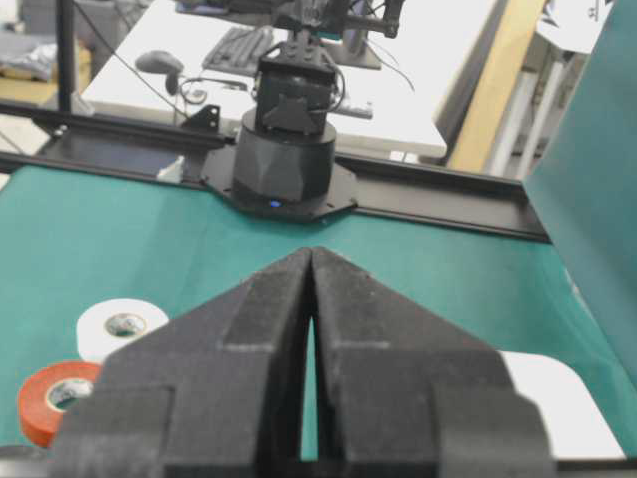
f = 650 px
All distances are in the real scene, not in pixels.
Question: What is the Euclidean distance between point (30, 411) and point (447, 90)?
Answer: Roughly 2220mm.

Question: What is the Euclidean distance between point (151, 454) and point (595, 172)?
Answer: Roughly 772mm.

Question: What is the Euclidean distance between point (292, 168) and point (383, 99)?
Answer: Roughly 738mm.

